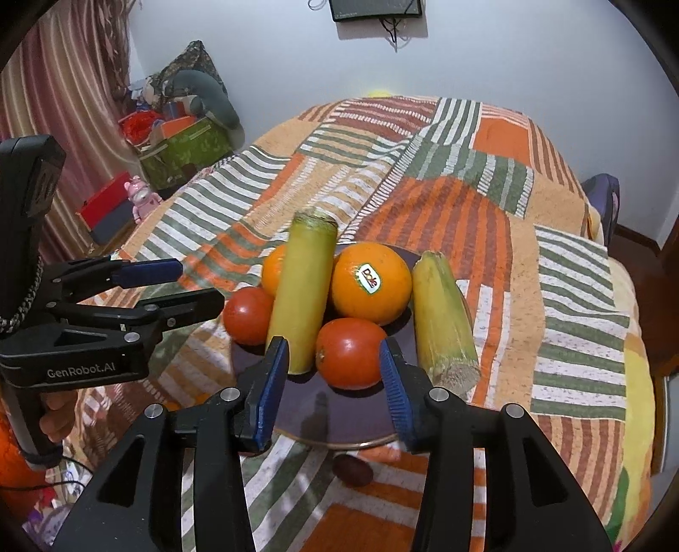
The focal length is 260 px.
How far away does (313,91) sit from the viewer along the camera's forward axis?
1.106m

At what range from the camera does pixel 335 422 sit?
0.155 metres

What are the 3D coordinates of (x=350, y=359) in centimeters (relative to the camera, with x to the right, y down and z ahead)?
(1.0, 4.5, 14.9)

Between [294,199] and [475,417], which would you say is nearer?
[475,417]

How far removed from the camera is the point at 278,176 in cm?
40.4

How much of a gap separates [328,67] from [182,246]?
120.8 cm

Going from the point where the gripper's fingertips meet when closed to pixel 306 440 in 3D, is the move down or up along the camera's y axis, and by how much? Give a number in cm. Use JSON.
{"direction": "down", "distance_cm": 6.1}

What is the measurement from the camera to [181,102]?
1.081 meters

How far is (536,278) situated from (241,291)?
0.273m

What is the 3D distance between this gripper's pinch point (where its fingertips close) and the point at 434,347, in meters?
0.057

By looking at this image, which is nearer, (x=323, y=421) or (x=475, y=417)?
(x=475, y=417)

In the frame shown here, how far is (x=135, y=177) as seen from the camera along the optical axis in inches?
29.04

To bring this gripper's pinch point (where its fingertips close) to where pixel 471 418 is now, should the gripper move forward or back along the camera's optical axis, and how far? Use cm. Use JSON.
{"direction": "back", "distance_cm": 6.4}

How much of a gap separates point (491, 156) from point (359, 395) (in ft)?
1.364

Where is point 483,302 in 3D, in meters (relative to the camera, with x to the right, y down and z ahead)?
(0.128, 0.018, 0.197)

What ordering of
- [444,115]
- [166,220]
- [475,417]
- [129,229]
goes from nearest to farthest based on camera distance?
[475,417], [166,220], [444,115], [129,229]

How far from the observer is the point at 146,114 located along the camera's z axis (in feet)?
3.472

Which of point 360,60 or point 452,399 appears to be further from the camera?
point 360,60

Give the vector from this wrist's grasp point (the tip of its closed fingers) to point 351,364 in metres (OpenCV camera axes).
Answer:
(0.010, 0.012, 0.020)

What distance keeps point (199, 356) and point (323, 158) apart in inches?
14.36

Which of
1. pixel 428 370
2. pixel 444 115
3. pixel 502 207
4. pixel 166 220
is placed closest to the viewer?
pixel 428 370

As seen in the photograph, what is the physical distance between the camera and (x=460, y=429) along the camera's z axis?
58mm

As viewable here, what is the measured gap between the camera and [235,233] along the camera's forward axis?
31.5 cm

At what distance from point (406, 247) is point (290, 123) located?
1.317ft

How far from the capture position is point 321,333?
0.168 m

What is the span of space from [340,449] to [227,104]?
1.672m

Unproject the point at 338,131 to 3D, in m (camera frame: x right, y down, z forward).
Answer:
(0.010, -0.282, 0.435)
